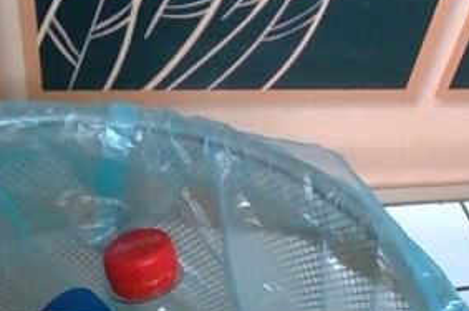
The red cap @ (143,270) has a width of 28mm.
